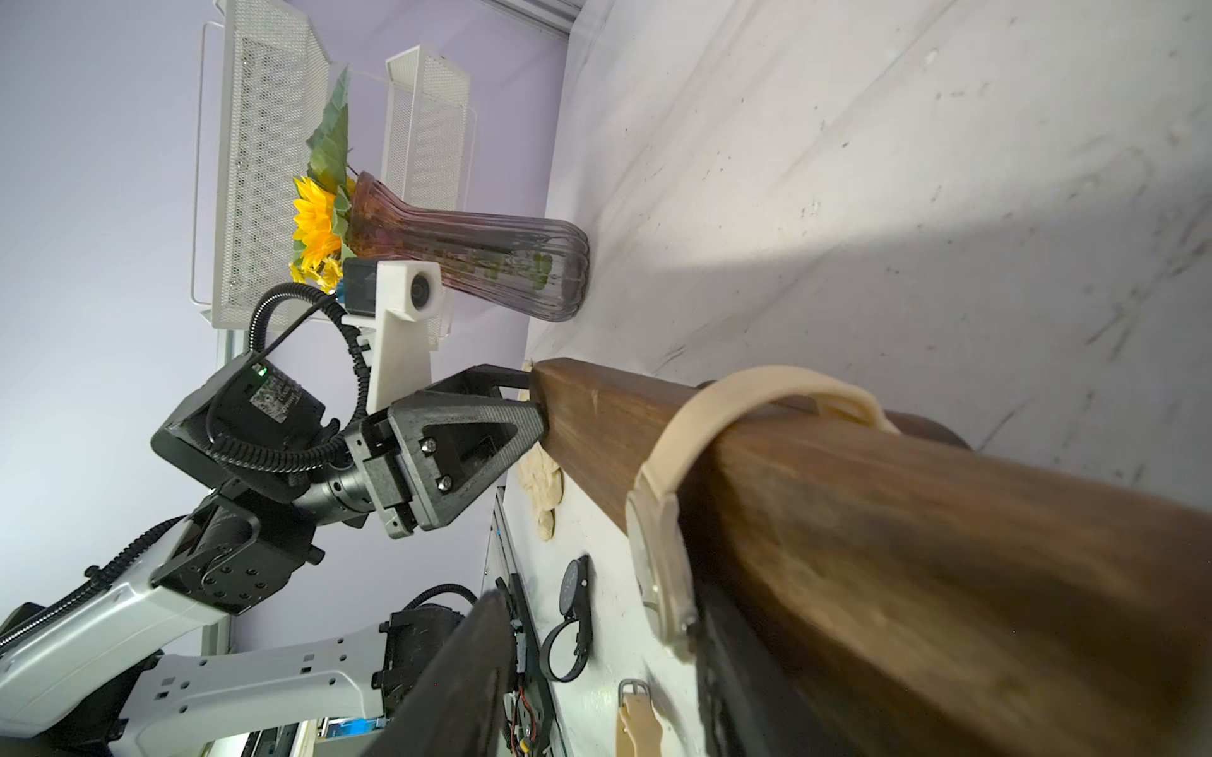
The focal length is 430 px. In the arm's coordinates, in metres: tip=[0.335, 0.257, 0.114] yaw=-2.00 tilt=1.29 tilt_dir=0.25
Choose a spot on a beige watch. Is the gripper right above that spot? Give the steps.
Beige watch: pixel (654, 569)
Going straight down, the gripper lands at: (895, 597)
Offset right in the picture ≈ 0.015 m (measured in the arm's xy plane; from this camera angle, the point appears left of the landing spot)
Offset up in the picture ≈ 0.008 m
Picture right, in the arm's axes = (cos(yaw), sin(yaw)) = (cos(-2.00), sin(-2.00)) = (-0.416, -0.909)
Picture up, in the arm's axes = (-sin(yaw), cos(yaw)) = (0.909, -0.416)
Move = offset right × picture right + offset up × picture up = 0.015 × (-0.416, -0.909) + 0.008 × (0.909, -0.416) = (0.001, -0.017) m
Target = tip + move = (0.335, 0.257) + (0.001, -0.017) = (0.336, 0.240) m
Length of the move = √(0.001² + (-0.017)²) = 0.017 m
Lined up (within 0.02 m)? 0.017 < 0.02, so yes
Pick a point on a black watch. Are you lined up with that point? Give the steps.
Black watch: pixel (574, 587)
Going straight down, the gripper lands at: (895, 597)
Offset right in the picture ≈ -0.255 m
Offset up in the picture ≈ -0.013 m (measured in the arm's xy plane; from this camera angle, the point appears above the landing spot)
Picture right, in the arm's axes = (cos(yaw), sin(yaw)) = (cos(-2.00), sin(-2.00)) = (-0.416, -0.909)
Picture up, in the arm's axes = (-sin(yaw), cos(yaw)) = (0.909, -0.416)
Move = offset right × picture right + offset up × picture up = -0.255 × (-0.416, -0.909) + (-0.013) × (0.909, -0.416) = (0.094, 0.237) m
Target = tip + move = (0.335, 0.257) + (0.094, 0.237) = (0.429, 0.494) m
Length of the move = √(0.094² + 0.237²) = 0.255 m
Lined up (within 0.02 m)? 0.255 ≥ 0.02, so no
